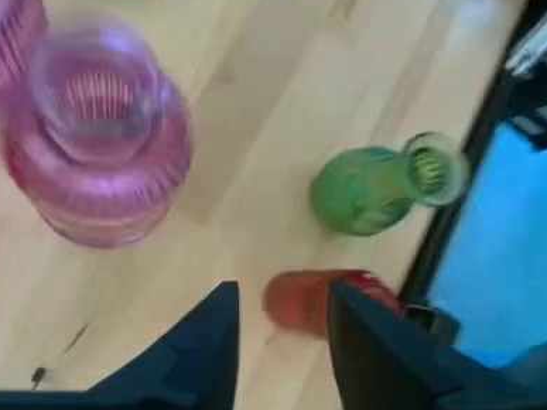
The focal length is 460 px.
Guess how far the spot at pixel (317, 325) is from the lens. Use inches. 13 in.
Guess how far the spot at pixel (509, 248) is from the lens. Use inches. 60 in.
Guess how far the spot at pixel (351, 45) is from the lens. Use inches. 18 in.
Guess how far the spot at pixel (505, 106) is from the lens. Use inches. 20 in.
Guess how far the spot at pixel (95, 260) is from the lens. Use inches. 14 in.
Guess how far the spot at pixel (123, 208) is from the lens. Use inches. 6 in.
